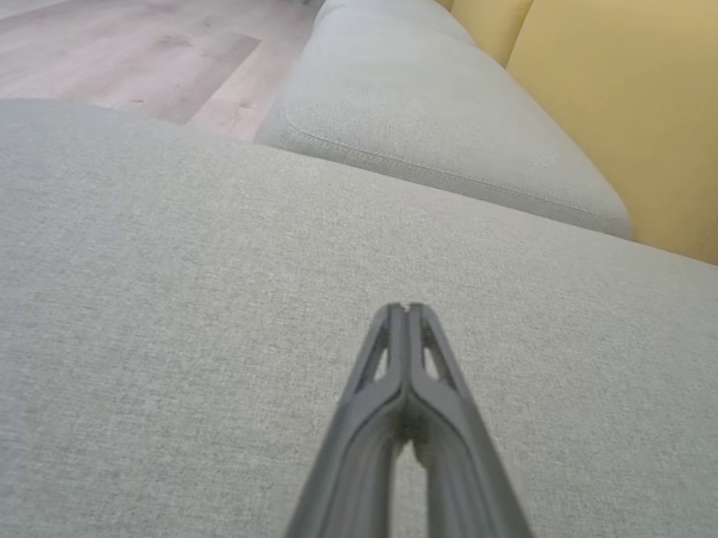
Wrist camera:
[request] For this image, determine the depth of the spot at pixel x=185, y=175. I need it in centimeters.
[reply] Approximately 36.2 centimeters.
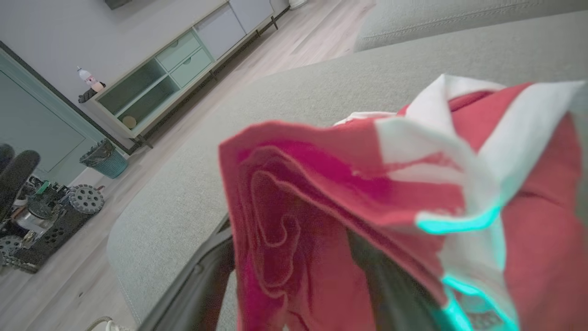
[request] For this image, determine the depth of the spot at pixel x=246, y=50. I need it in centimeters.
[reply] Approximately 257.7 centimeters.
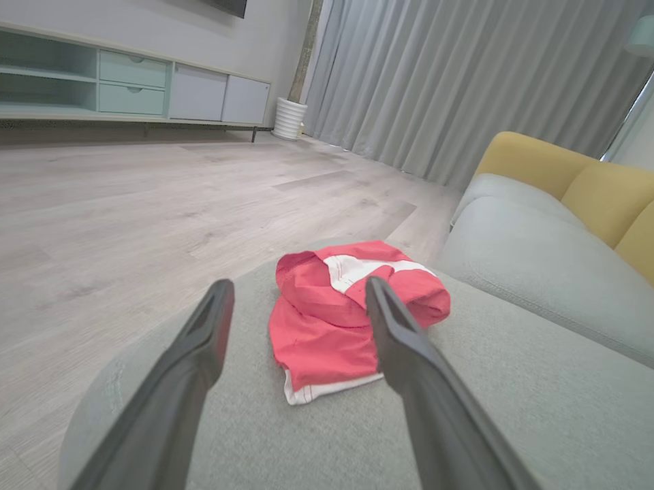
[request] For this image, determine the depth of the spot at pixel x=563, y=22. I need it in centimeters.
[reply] Approximately 305.1 centimeters.
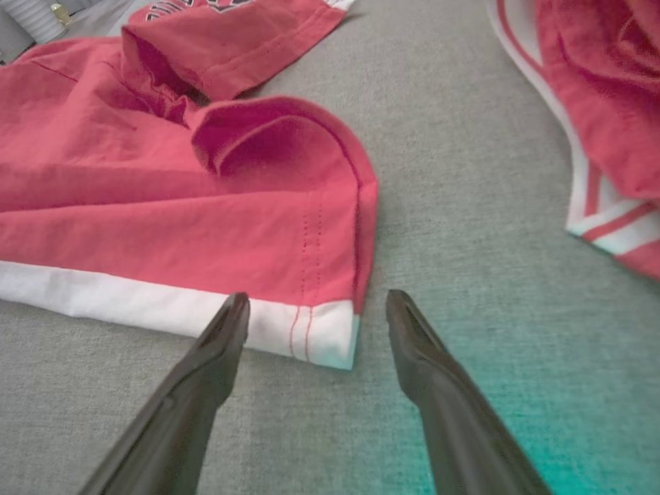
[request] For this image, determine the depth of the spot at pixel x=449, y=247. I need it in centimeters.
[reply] Approximately 11.6 centimeters.
